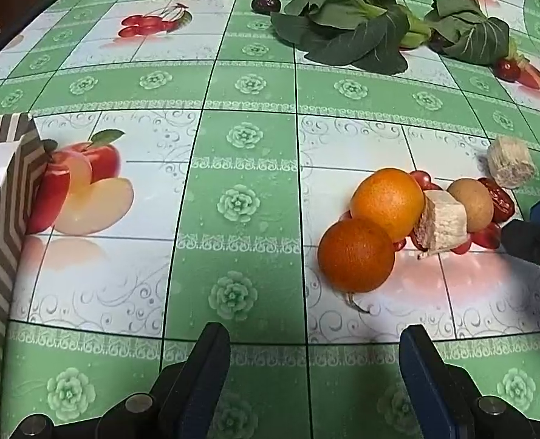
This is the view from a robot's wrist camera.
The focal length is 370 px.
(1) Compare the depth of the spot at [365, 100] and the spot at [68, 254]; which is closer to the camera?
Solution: Going with the spot at [68, 254].
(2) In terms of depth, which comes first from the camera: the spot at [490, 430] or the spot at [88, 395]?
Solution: The spot at [490, 430] is the nearer one.
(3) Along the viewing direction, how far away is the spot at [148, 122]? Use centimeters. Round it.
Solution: It's 22cm away.
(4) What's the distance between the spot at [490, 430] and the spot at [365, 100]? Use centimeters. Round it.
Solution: ~22cm
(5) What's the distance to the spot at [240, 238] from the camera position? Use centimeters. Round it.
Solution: Roughly 17cm from the viewpoint.
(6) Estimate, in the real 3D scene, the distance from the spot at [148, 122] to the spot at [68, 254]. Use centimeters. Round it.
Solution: About 9cm, straight-line.
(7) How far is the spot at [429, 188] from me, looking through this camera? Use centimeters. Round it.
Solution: I'd say 19cm.
